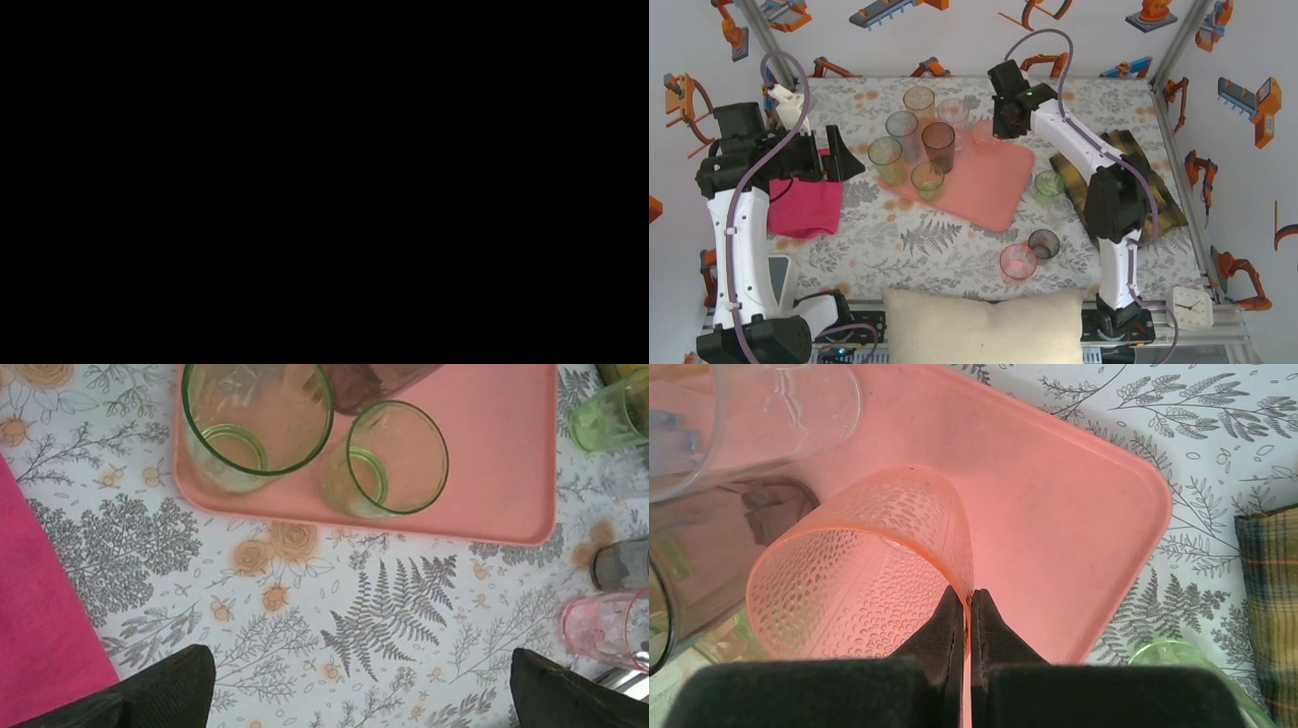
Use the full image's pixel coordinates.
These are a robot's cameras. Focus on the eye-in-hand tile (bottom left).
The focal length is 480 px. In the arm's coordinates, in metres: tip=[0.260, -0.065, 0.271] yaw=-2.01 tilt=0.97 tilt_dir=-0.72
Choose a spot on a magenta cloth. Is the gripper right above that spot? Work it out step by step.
Magenta cloth: at (16, 583)
Where the gripper would land: (241, 632)
Offset right in the image ≈ -0.153 m
Offset up in the image ≈ 0.035 m
Image right, in the arm's axes = (cos(yaw), sin(yaw)) = (cos(-2.01), sin(-2.01)) = (-0.425, -0.905)
Image up, in the arm's axes = (-sin(yaw), cos(yaw)) = (0.905, -0.425)
Move = offset right × image right + offset up × image up = -0.153 × (-0.425, -0.905) + 0.035 × (0.905, -0.425) = (0.097, 0.124) m
Goal = tip + move = (0.260, -0.065) + (0.097, 0.124) = (0.357, 0.059) m
Distance to move = √(0.097² + 0.124²) = 0.157 m
Lined up (within 0.02 m)? 0.157 ≥ 0.02, so no
